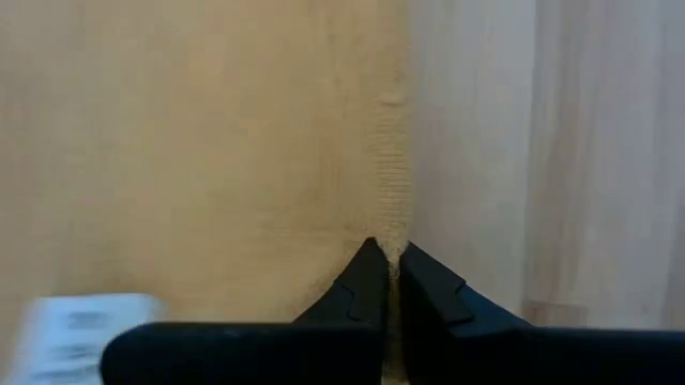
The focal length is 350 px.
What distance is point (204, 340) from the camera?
3.5cm

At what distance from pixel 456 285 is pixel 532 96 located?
0.321 feet

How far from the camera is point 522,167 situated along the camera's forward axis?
0.433 ft

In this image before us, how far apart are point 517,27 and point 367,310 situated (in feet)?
0.430

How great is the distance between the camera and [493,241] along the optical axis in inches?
4.95

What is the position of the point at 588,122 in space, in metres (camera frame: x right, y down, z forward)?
(0.093, -0.028, 0.132)

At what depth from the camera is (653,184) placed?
12.9 centimetres

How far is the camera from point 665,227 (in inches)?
5.03

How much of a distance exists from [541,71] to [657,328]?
105mm

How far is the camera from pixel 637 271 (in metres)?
0.128

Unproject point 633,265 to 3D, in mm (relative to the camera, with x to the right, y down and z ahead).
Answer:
(107, 26, 128)

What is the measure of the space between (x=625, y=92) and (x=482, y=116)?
5.5cm

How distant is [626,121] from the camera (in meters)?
0.131

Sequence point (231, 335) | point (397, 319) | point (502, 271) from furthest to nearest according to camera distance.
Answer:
point (502, 271)
point (397, 319)
point (231, 335)

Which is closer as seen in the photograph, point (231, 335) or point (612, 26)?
point (231, 335)

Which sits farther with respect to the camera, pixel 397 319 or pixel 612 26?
pixel 612 26

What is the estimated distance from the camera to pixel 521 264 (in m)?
0.127

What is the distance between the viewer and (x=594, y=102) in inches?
5.19

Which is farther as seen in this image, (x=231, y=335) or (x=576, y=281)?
(x=576, y=281)

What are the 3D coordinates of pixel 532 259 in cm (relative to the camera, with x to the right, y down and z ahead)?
(6.9, 2.3, 12.8)

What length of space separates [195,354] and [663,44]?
7.17 inches

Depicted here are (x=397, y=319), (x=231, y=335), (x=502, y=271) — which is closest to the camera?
(x=231, y=335)
